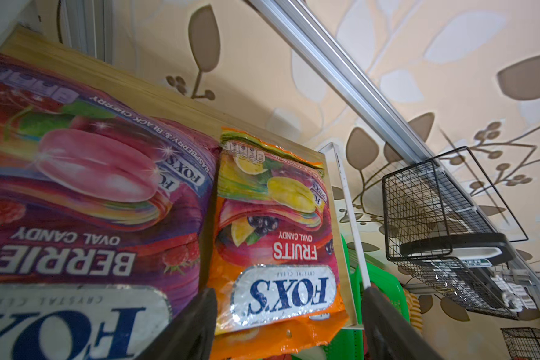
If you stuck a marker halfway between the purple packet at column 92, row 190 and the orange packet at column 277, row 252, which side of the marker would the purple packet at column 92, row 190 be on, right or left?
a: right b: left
b
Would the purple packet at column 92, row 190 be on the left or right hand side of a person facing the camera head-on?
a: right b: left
a
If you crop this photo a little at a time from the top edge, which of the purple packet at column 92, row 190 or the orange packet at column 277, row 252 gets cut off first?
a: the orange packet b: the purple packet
b
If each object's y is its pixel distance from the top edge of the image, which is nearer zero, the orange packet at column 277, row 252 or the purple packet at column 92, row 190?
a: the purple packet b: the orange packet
a
